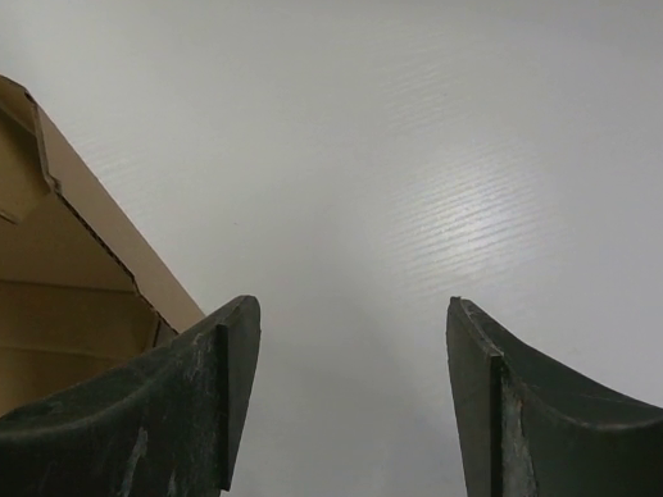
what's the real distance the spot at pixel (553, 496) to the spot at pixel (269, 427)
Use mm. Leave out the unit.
170

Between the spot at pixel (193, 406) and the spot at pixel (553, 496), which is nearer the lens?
spot at pixel (553, 496)

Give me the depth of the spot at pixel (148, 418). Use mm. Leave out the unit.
83

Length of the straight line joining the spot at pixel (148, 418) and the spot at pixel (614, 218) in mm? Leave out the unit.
221

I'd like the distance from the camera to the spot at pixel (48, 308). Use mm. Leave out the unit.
263

